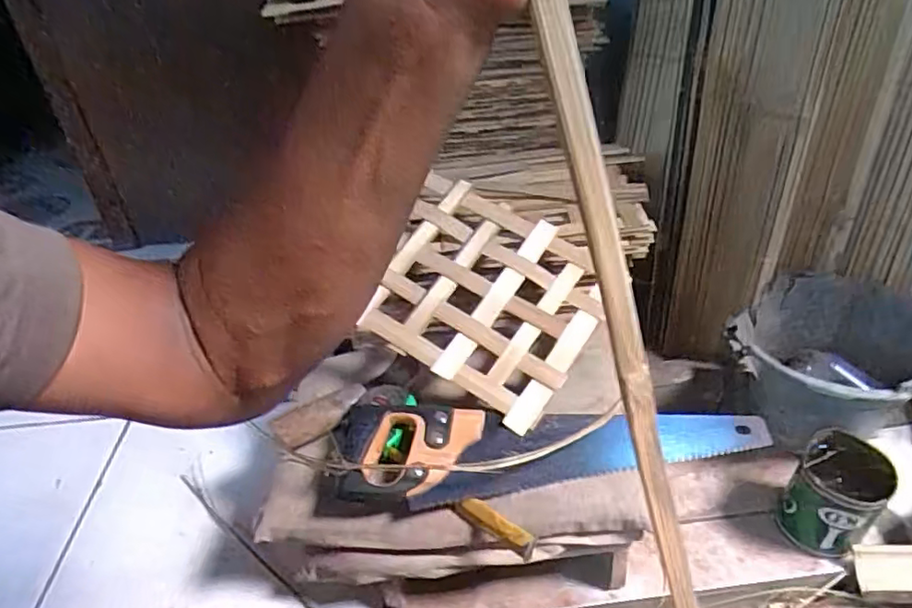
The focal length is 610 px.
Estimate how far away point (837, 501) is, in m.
0.676
